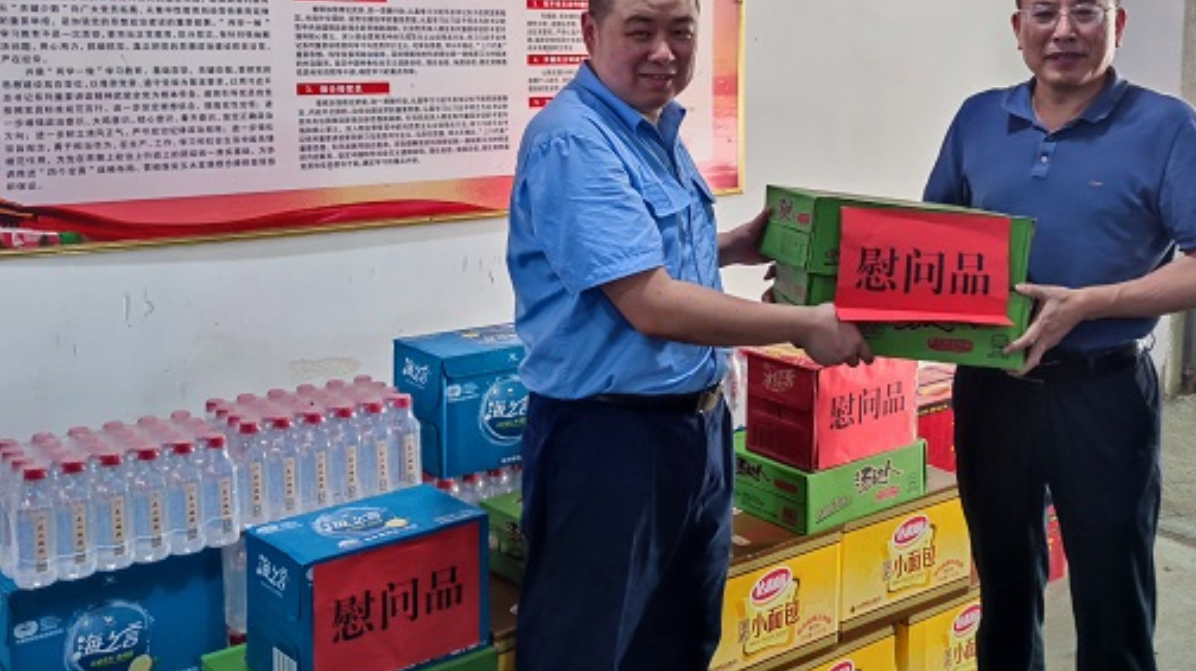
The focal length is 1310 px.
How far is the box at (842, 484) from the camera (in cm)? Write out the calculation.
Edge pixels: (735, 481), (926, 490)
True size ≈ 43.7 cm
Size in pixels = sqrt((926 - 735)^2 + (490 - 481)^2) = 191 px
Distance = focal length * true size / size in pixels = 1310 * 43.7 / 191 = 299.7 cm
